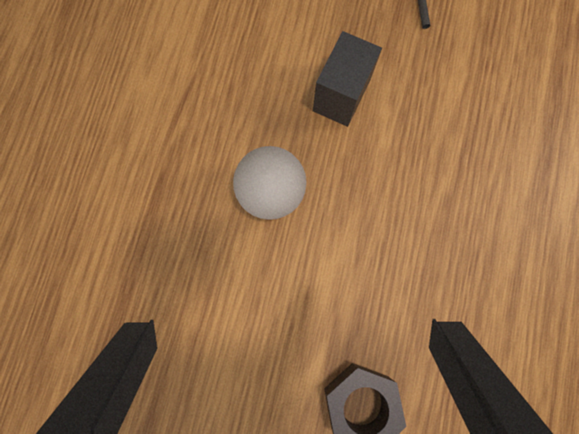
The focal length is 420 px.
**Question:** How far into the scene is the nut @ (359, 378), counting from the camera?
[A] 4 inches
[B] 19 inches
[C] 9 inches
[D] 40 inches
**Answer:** C

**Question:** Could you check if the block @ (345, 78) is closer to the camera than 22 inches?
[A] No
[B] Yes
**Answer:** B

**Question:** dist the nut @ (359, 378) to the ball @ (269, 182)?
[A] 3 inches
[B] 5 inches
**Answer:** B

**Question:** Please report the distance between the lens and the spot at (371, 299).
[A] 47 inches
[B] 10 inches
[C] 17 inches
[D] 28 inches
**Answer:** B

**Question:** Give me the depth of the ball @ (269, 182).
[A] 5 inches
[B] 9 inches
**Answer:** B

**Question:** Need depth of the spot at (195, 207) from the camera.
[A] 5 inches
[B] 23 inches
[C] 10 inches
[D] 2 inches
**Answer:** C

